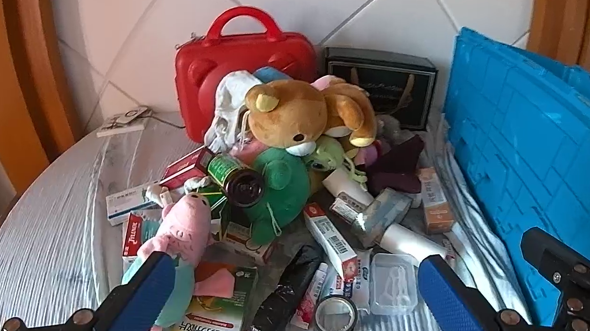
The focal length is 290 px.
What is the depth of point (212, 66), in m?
0.505
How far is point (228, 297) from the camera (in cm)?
31.9
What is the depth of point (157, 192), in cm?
45.5
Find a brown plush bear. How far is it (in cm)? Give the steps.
Pixel: (288, 111)
Endpoints: (273, 146), (296, 80)
Span in the image = √((296 - 273)² + (146 - 80)²) = 70 px
Physical span ≈ 8.7 cm
Distance = focal length · physical span / span in the image = 290 · 8.7 / 70 = 36.0 cm
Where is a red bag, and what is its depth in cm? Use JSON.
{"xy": [206, 60], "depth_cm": 50.0}
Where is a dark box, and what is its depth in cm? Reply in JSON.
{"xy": [399, 83], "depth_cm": 61.1}
